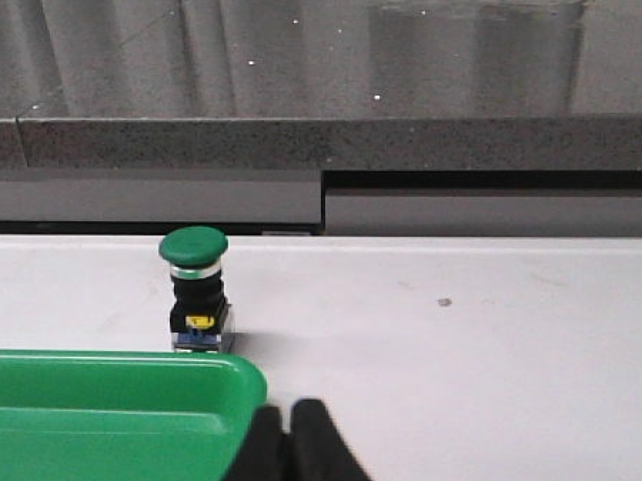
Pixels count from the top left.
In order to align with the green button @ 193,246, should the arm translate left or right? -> left
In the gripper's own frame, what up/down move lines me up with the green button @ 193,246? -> 5.4 cm down
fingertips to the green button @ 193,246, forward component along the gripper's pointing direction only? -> 26.4 cm
